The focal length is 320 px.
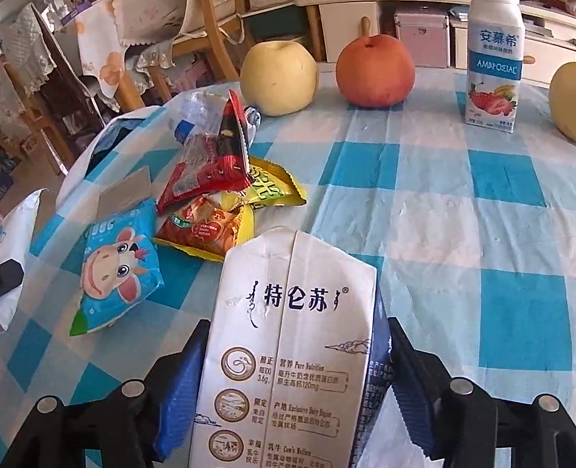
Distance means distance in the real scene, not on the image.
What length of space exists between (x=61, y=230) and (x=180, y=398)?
30.7 cm

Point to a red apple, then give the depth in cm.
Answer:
(374, 69), 24.4 cm

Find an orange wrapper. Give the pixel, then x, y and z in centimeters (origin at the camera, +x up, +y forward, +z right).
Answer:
(207,229), at (0.3, 18.8, -4.9)

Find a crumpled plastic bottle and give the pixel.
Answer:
(202, 110)

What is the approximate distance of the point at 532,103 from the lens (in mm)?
241

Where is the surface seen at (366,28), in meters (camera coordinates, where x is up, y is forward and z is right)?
(0.840, 1.064, 0.307)

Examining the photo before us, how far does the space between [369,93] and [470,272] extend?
0.186 m

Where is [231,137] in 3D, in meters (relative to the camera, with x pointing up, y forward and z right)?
(0.060, 0.191, -0.036)

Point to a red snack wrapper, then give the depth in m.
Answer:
(209,167), 0.200 m

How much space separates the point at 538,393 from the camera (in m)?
0.098

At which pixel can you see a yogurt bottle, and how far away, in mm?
[493, 54], 177 mm

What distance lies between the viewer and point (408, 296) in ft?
0.496

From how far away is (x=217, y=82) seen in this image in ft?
5.660

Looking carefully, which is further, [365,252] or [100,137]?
[100,137]

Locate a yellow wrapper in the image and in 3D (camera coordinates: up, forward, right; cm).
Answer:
(271, 185), at (3.2, 20.5, -1.1)

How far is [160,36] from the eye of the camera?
1.183m

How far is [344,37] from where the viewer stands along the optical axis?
1140 mm

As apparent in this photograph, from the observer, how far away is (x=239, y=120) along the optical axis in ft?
0.659

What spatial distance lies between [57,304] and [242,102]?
302 mm

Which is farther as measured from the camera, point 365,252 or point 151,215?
point 151,215

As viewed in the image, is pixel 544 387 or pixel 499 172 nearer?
pixel 544 387

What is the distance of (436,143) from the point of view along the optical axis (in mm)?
227

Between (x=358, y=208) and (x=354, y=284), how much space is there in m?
0.110
